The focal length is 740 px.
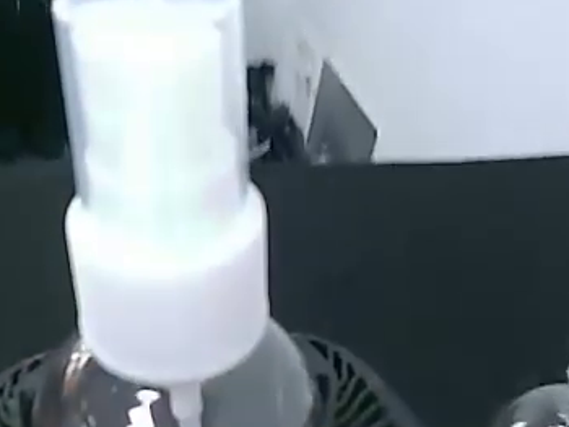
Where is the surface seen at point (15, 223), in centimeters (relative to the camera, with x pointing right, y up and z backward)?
(-13.1, -0.5, -35.1)

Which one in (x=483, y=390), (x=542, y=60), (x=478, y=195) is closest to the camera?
(x=483, y=390)

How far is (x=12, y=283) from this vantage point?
12.59 inches

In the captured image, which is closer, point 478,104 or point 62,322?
point 62,322

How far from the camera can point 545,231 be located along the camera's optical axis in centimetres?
39.0

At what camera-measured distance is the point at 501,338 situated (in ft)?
1.08

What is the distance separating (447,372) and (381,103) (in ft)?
2.69

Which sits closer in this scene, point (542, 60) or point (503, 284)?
point (503, 284)

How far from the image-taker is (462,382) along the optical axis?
307 millimetres

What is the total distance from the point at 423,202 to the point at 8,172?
8.68 inches

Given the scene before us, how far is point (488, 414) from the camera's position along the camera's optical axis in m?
0.30

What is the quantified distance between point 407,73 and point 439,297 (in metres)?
0.70

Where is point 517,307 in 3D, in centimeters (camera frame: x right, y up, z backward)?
(10.5, -4.3, -34.5)

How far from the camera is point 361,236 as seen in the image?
373 mm

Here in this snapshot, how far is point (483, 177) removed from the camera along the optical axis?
1.387 ft

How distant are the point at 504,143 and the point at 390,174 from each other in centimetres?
43.6

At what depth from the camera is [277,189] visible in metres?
0.40

